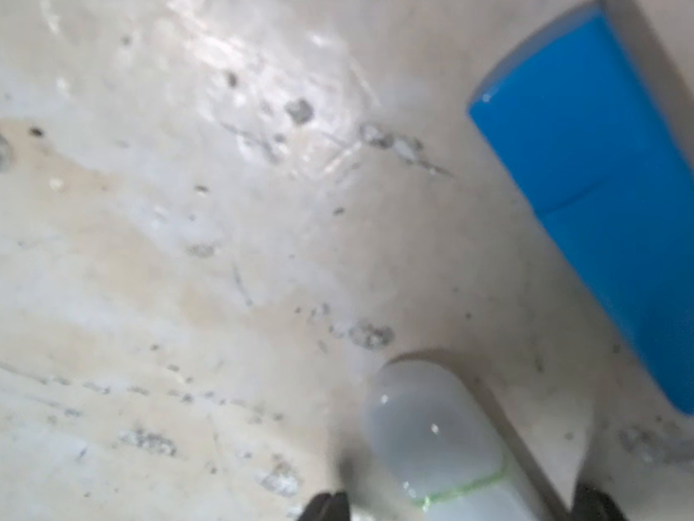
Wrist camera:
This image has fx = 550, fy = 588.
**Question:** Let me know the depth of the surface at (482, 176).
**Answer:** Approx. 66mm.

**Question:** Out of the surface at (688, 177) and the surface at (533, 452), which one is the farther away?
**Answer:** The surface at (533, 452).

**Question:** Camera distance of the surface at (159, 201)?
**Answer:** Approx. 79mm.

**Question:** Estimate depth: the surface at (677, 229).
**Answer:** Approx. 56mm.

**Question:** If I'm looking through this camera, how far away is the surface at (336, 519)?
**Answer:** Approx. 95mm.

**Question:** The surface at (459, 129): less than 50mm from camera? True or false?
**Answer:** False.

